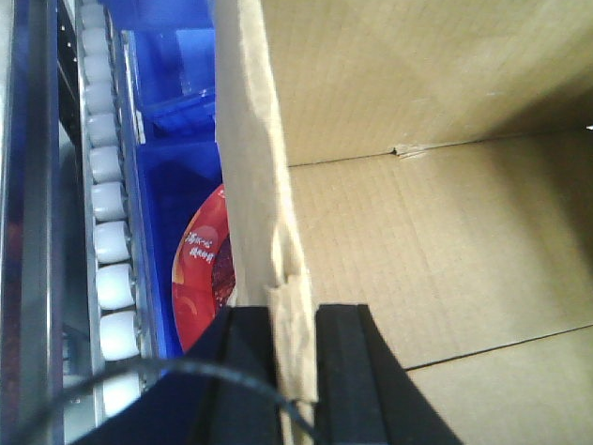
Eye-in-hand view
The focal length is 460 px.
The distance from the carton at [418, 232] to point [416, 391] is 26.2 cm.
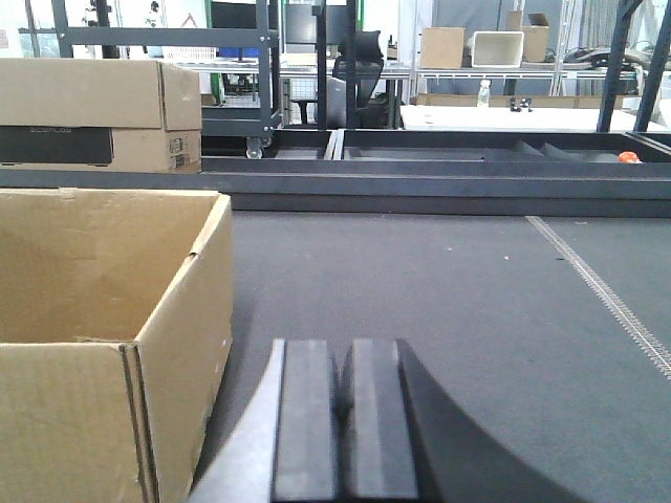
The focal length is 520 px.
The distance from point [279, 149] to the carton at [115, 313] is 131.0 cm.
